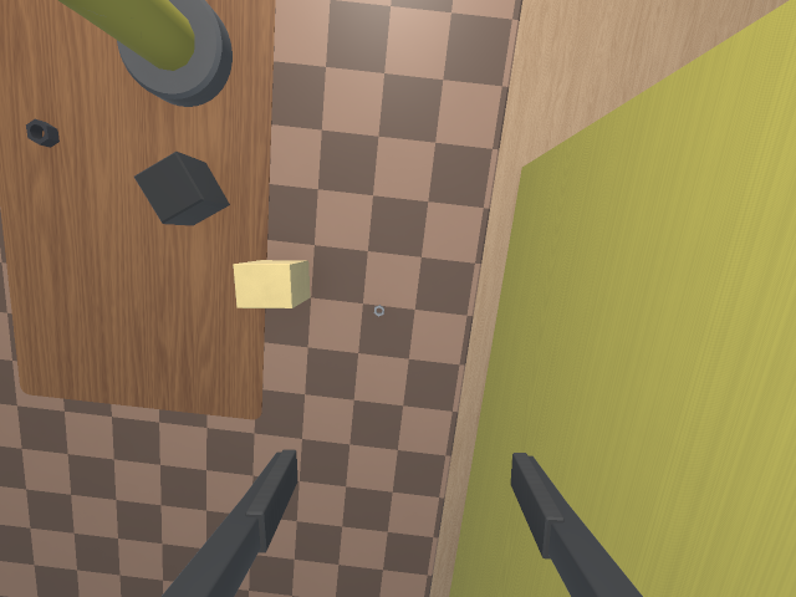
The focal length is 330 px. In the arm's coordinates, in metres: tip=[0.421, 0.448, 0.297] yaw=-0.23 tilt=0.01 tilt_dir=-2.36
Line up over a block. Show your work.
Block: pixel (271, 284)
Going straight down, the gripper lands at: (405, 323)
Offset right in the picture ≈ -0.112 m
Offset up in the picture ≈ 0.047 m
Picture right, in the arm's axes = (cos(yaw), sin(yaw)) = (cos(-0.23), sin(-0.23)) = (0.974, -0.228)
Picture up, in the arm's axes = (-sin(yaw), cos(yaw)) = (0.228, 0.974)
Move = offset right × picture right + offset up × picture up = -0.112 × (0.974, -0.228) + 0.047 × (0.228, 0.974) = (-0.098, 0.071) m
Target = tip + move = (0.421, 0.448) + (-0.098, 0.071) = (0.323, 0.519) m
Length of the move = √((-0.098)² + 0.071²) = 0.121 m
Lined up to begin with (within 0.02 m)? 0.121 ≥ 0.02, so no
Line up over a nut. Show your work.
Nut: pixel (37, 129)
Going straight down, the gripper lands at: (405, 323)
Offset right in the picture ≈ -0.342 m
Offset up in the picture ≈ 0.184 m
Picture right, in the arm's axes = (cos(yaw), sin(yaw)) = (cos(-0.23), sin(-0.23)) = (0.974, -0.228)
Picture up, in the arm's axes = (-sin(yaw), cos(yaw)) = (0.228, 0.974)
Move = offset right × picture right + offset up × picture up = -0.342 × (0.974, -0.228) + 0.184 × (0.228, 0.974) = (-0.291, 0.257) m
Target = tip + move = (0.421, 0.448) + (-0.291, 0.257) = (0.130, 0.705) m
Length of the move = √((-0.291)² + 0.257²) = 0.388 m
Lined up to begin with (within 0.02 m)? 0.388 ≥ 0.02, so no
